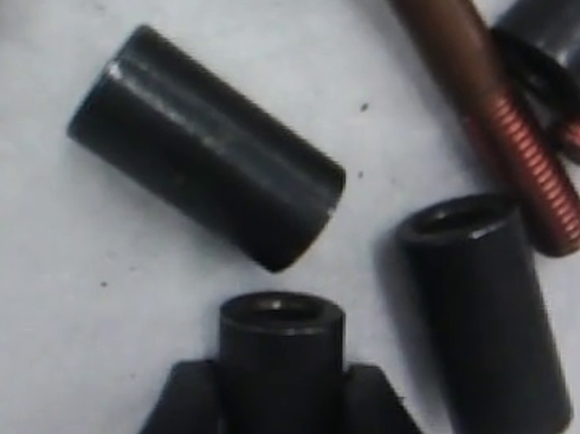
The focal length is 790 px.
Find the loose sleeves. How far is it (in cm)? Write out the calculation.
Position in the image: (205, 146)
Edges: (99, 74), (325, 227)
Size in pixels = √((325 − 99)² + (227 − 74)²) = 273 px
Physical size ≈ 3.5 cm
Distance from the camera = focal length × physical size ÷ size in pixels = 790 × 3.5 ÷ 273 = 10.1 cm
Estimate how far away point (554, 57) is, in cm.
10.1
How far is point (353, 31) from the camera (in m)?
0.112
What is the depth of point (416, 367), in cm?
12.7
